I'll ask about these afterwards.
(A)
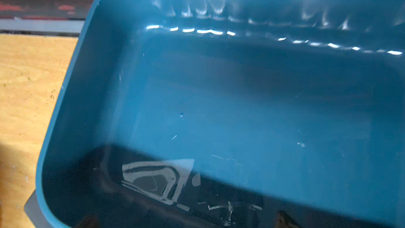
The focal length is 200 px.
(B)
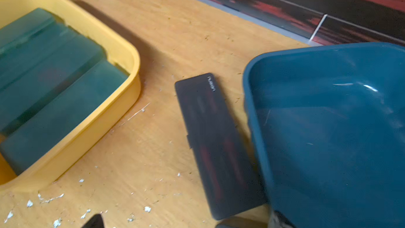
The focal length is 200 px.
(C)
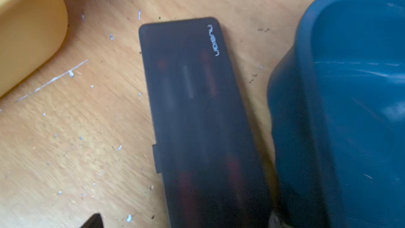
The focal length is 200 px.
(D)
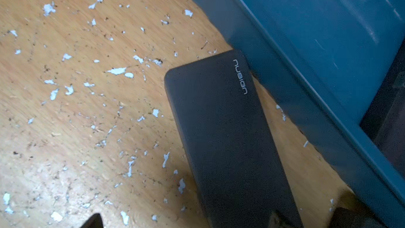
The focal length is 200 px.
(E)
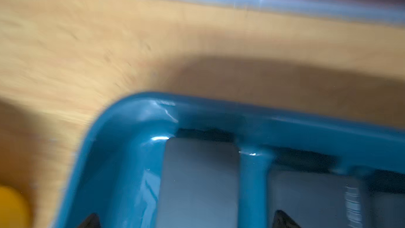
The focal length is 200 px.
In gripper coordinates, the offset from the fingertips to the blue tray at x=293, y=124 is 0.072 meters right, 0.019 meters up and 0.056 meters forward.
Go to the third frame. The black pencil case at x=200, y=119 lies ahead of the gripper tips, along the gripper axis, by 0.065 meters.
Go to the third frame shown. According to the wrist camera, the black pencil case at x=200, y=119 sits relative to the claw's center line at 0.018 meters up.
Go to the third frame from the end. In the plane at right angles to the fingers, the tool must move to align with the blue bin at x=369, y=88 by 0.171 meters right and 0.023 meters up.
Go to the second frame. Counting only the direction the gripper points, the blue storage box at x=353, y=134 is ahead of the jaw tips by 0.183 meters.
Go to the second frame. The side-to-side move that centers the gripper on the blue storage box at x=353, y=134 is 0.246 meters right.
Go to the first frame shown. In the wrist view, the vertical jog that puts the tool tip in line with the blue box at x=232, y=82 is 0.012 meters up.
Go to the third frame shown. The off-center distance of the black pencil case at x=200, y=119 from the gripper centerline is 0.010 meters right.
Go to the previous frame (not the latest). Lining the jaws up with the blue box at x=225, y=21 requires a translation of 0.031 meters right and 0.076 meters up.
